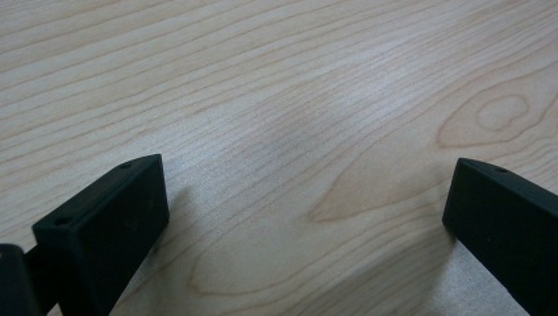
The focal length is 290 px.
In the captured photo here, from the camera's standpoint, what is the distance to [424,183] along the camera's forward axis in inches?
4.00

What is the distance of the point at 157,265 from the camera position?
0.091m

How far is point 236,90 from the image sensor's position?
0.384 feet

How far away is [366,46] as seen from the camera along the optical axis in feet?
0.414

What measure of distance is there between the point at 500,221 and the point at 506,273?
1.2cm

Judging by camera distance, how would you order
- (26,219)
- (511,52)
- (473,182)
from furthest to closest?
(511,52), (26,219), (473,182)

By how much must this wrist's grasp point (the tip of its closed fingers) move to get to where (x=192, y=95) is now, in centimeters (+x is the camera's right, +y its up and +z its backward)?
(-4.5, 3.3, -0.2)

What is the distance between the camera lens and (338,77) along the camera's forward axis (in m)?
0.120

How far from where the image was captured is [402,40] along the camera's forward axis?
0.419 ft

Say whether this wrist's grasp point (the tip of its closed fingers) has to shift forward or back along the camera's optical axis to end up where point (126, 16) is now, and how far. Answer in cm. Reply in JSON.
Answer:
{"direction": "forward", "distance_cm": 2.0}

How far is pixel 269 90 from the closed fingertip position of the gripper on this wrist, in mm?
38

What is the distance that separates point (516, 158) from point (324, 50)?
0.086 m

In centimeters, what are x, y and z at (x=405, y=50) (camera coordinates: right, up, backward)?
(5.6, 4.8, -12.6)

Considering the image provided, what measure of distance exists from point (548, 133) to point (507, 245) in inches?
2.88

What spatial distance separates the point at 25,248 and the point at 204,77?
0.086 meters

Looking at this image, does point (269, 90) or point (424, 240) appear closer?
point (424, 240)

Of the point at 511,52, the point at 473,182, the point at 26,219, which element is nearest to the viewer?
the point at 473,182

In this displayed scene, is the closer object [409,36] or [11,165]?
[11,165]

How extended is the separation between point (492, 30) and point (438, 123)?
0.198 ft

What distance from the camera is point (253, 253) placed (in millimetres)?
92

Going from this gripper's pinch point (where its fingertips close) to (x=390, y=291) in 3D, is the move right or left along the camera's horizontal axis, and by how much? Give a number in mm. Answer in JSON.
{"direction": "right", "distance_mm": 25}

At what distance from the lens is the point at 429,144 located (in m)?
0.108

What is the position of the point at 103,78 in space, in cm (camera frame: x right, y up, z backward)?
(-7.4, 3.4, -11.9)

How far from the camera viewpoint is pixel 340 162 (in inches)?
4.12

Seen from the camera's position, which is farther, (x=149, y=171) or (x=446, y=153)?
(x=446, y=153)

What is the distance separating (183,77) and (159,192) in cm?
5.9

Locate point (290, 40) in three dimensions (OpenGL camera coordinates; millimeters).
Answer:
(5, 53, -128)
